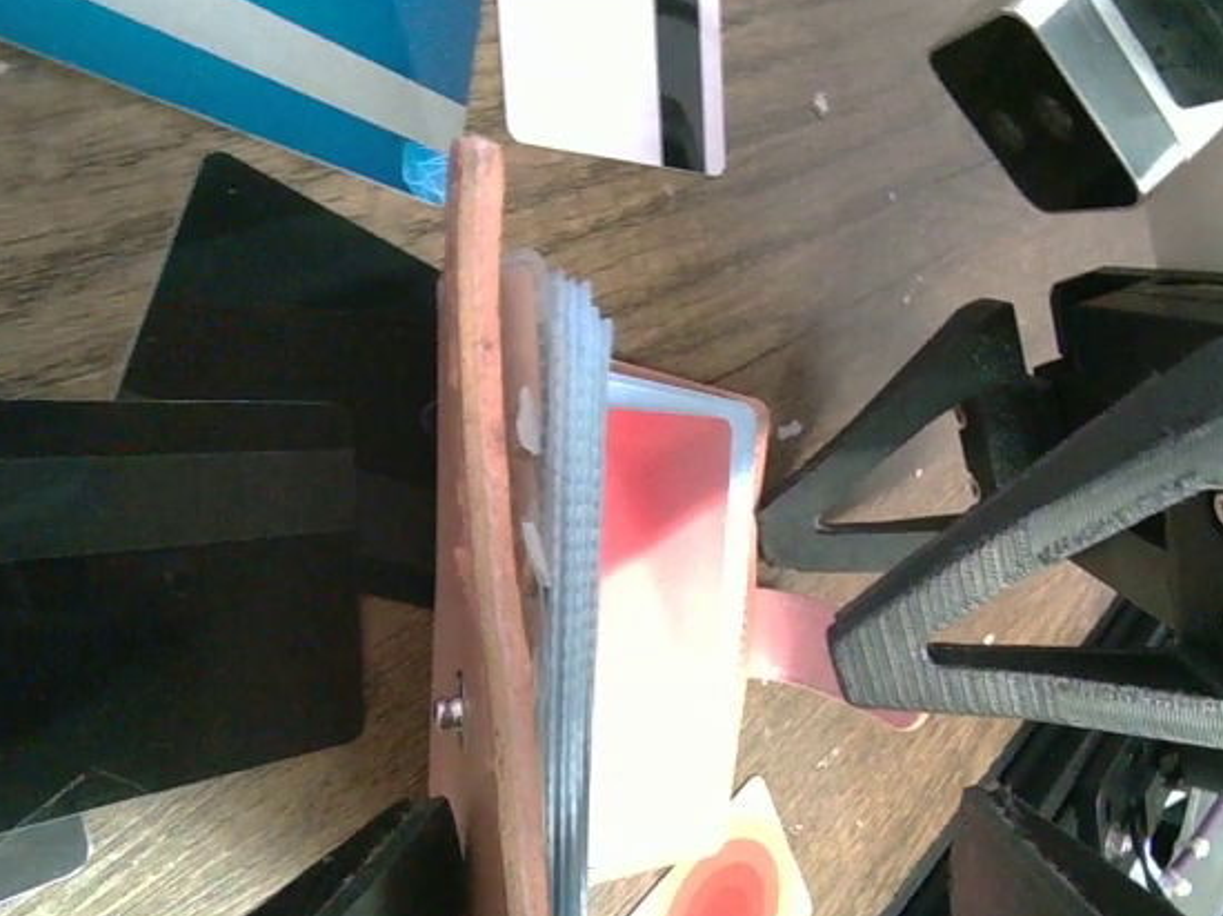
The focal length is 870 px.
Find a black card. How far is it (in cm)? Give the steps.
Pixel: (172, 632)
Opposite edges: (173, 405), (173, 785)
Size in the image = 785 - 405 = 380 px
Actual size ~ 5.3 cm
Depth = focal length * actual size / size in the image = 870 * 5.3 / 380 = 12.1 cm
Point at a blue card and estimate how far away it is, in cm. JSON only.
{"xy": [345, 76], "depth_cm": 12.8}
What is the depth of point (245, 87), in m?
0.119
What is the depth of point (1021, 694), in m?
0.141
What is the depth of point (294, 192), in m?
0.126
